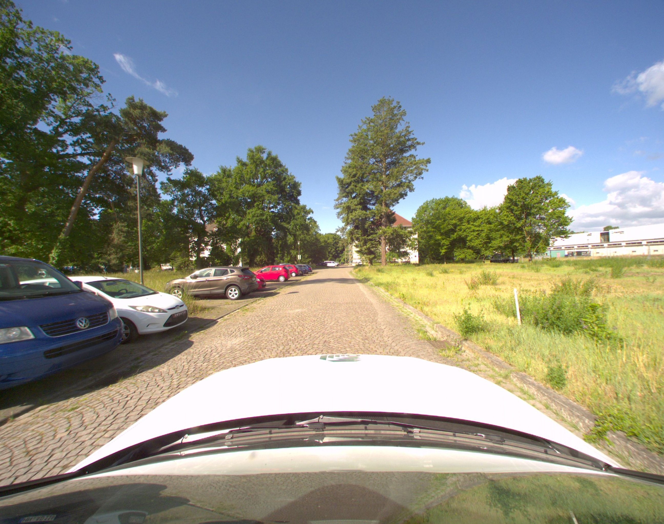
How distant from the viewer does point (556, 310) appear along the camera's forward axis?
4.32 meters

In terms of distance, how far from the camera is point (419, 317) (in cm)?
690

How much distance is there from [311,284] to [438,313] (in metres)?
11.9

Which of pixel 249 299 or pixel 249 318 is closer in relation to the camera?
pixel 249 318

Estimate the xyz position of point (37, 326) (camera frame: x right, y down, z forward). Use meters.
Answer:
(-3.86, 0.84, 3.20)

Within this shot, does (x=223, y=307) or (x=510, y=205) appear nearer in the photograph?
(x=223, y=307)

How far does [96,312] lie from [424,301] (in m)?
8.03

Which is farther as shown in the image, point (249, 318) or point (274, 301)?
point (274, 301)

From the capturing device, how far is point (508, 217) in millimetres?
31724

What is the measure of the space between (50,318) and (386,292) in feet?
35.6

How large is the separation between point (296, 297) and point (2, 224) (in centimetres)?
3250

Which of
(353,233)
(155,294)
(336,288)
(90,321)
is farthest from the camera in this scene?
(353,233)

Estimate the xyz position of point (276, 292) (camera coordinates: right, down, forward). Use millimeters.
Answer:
(-3553, 1833, 14660)

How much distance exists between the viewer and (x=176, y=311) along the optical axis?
6.13m

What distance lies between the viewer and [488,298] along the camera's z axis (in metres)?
7.78

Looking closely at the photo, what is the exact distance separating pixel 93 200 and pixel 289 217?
96.5 ft

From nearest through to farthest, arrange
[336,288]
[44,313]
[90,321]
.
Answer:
1. [44,313]
2. [90,321]
3. [336,288]

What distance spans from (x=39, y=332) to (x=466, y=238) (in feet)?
170

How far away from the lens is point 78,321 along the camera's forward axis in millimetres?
3647

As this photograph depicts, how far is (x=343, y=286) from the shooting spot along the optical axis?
625 inches

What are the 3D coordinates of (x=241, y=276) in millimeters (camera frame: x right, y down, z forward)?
(-4580, 756, 11911)

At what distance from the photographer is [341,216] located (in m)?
49.7

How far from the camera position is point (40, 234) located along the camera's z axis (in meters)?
27.3
